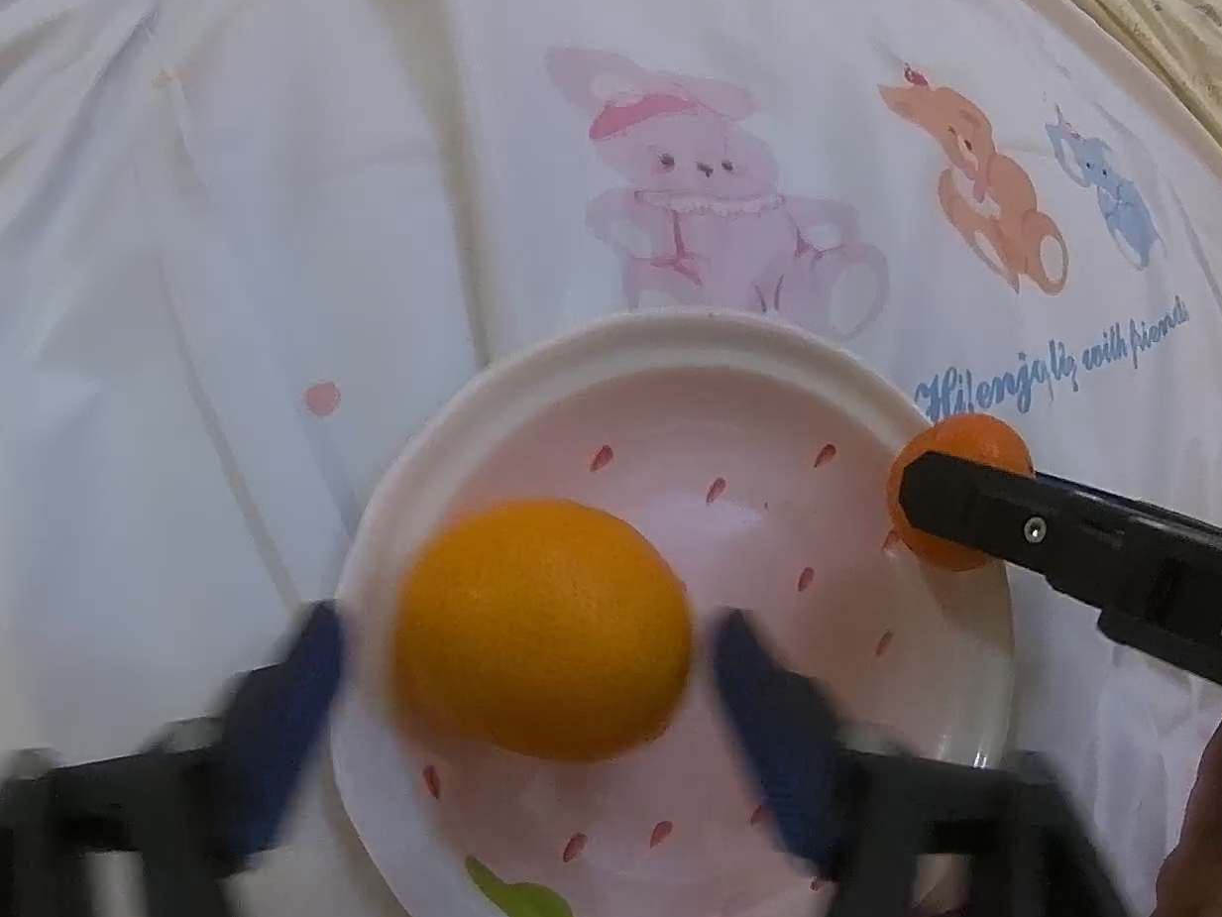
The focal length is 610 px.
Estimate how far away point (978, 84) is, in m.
0.244
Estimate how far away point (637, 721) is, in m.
0.111
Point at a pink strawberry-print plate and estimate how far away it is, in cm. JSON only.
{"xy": [624, 888], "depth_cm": 13.5}
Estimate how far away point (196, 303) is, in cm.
16.3
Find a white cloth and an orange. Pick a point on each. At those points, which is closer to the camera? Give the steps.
White cloth: at (288, 123), depth ≈ 19.1 cm
Orange: at (542, 625), depth ≈ 10.8 cm
Depths: 10.8 < 19.1
Closer to the camera: orange
